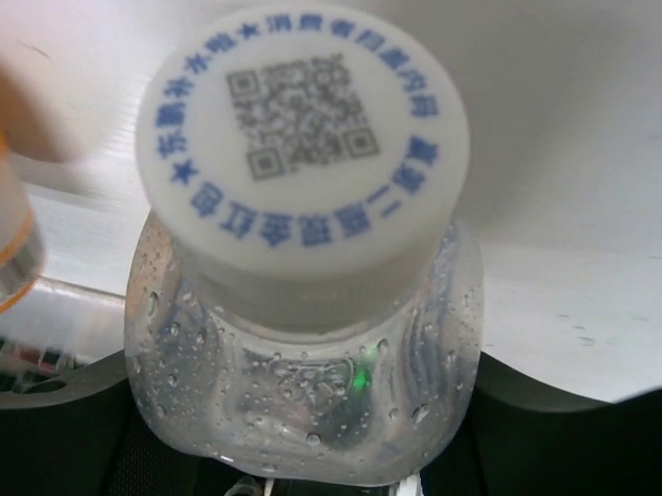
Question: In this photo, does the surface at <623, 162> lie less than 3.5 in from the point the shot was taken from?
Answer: no

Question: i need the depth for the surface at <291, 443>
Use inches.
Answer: 3.0 in

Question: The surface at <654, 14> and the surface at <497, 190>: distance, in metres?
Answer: 0.060 m

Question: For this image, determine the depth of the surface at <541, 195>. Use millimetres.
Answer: 133 mm

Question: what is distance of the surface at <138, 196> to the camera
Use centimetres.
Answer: 18.8 cm

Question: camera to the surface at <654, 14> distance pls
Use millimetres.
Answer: 82 mm

